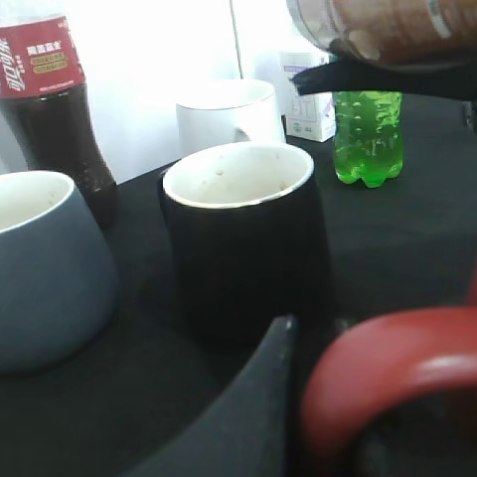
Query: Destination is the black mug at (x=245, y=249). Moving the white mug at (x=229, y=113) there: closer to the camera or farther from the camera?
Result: closer
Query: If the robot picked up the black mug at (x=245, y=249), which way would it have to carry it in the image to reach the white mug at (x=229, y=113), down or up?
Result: up
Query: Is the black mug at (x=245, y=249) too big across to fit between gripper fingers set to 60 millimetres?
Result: yes
